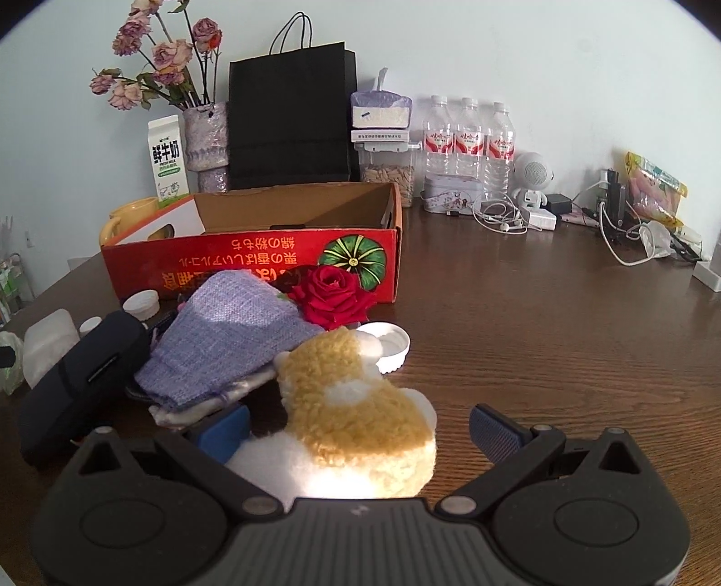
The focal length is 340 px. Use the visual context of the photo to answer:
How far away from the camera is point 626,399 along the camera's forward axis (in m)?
0.186

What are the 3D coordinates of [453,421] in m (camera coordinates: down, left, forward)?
(0.076, -0.056, 0.185)

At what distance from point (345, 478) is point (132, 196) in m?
1.064

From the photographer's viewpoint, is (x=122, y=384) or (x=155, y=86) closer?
(x=122, y=384)

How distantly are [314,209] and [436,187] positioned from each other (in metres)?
0.224

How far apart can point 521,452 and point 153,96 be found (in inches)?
32.35

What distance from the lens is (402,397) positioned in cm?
12.9

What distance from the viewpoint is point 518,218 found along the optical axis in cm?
53.3

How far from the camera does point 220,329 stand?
0.212 metres

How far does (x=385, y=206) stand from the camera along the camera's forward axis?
1.584ft

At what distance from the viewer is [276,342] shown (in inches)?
7.99

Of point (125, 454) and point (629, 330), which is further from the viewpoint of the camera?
point (629, 330)

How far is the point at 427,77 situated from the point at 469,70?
0.090 metres

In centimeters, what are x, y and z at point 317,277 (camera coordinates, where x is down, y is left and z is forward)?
(-1.1, 3.2, 25.0)

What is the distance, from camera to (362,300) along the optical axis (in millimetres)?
257

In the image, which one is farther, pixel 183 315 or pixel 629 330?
pixel 629 330

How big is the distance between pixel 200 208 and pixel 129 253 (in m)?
0.230

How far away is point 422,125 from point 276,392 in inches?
24.40

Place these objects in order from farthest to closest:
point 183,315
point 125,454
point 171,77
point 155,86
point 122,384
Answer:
point 155,86
point 171,77
point 183,315
point 122,384
point 125,454

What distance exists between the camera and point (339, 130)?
569 mm

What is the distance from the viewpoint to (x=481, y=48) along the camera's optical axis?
0.531 metres

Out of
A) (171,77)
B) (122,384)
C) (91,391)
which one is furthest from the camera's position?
(171,77)

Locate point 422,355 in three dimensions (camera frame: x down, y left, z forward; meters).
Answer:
(0.045, -0.045, 0.242)
